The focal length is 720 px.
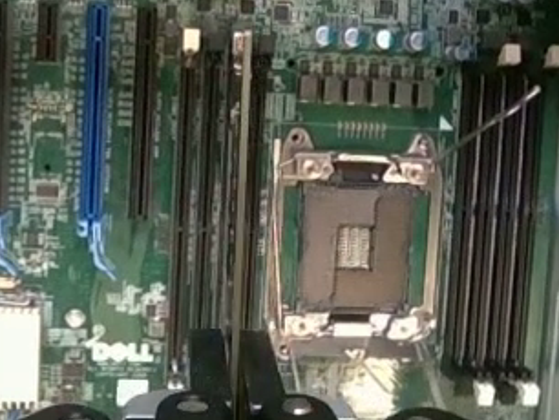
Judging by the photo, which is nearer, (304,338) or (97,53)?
(97,53)

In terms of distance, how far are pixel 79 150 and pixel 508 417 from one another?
22.8cm

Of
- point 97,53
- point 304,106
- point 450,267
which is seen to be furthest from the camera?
point 450,267

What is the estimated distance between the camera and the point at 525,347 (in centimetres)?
34.9

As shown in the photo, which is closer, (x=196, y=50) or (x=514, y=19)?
(x=196, y=50)

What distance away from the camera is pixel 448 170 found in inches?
13.04

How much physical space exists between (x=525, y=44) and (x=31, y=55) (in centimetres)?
21.5

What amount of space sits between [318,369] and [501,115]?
0.450 ft

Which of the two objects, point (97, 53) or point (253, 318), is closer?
point (97, 53)

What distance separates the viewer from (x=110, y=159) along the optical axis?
30.0cm

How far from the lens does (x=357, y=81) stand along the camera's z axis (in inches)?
12.15

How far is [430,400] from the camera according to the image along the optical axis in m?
0.344

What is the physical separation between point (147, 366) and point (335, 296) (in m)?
0.088

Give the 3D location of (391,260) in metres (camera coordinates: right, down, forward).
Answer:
(0.048, 0.021, 0.331)

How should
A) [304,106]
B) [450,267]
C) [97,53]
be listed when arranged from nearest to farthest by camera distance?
1. [97,53]
2. [304,106]
3. [450,267]

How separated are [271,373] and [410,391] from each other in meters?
0.226

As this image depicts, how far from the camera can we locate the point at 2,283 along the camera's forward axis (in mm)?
297

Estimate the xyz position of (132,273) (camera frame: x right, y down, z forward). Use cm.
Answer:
(-6.4, 2.7, 31.1)

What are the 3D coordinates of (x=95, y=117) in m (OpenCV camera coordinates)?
(-0.076, -0.038, 0.288)

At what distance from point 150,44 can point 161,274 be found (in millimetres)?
99

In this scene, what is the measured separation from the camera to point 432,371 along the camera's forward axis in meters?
0.343

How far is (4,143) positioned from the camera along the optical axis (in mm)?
285

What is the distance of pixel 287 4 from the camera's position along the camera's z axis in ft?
0.999
